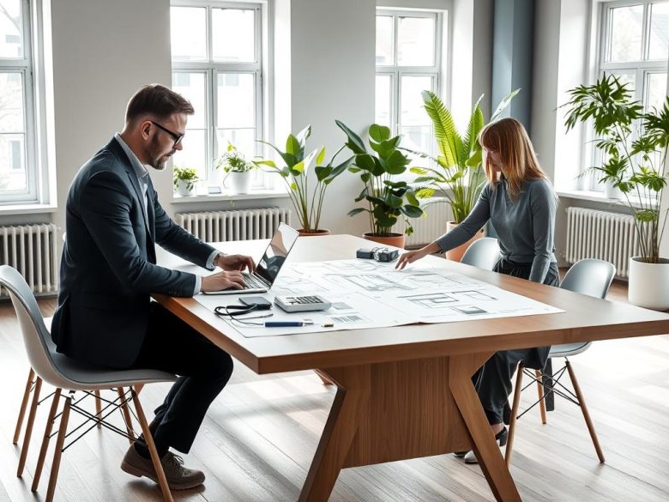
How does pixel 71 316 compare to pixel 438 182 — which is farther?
pixel 438 182

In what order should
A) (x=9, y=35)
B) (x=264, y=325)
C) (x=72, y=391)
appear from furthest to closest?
1. (x=9, y=35)
2. (x=72, y=391)
3. (x=264, y=325)

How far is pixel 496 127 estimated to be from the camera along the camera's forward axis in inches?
158

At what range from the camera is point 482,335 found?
105 inches

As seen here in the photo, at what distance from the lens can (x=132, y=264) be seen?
3.13 meters

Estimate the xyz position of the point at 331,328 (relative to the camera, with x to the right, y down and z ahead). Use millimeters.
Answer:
(-9, 230, 2750)

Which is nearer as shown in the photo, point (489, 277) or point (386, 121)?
point (489, 277)

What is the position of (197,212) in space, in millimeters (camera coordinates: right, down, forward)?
(-1083, -306, 7305)

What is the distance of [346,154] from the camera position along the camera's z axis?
7.82 metres

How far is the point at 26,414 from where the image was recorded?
429 cm

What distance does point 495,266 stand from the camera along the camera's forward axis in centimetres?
424

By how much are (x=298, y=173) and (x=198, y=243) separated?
319cm

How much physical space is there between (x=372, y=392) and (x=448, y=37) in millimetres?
6146

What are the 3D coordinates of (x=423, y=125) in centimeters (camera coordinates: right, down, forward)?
(84, -118, 872)

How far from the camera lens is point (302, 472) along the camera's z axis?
3.62 m

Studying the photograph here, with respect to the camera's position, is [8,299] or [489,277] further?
[8,299]

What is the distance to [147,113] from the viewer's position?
3.34 metres

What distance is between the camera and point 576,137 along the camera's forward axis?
26.2ft

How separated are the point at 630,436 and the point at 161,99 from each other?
97.3 inches

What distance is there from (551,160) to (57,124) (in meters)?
4.05

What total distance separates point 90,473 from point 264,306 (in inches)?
45.2

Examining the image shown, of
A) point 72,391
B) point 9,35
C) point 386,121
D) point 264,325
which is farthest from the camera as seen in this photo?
point 386,121

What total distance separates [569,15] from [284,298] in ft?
18.0
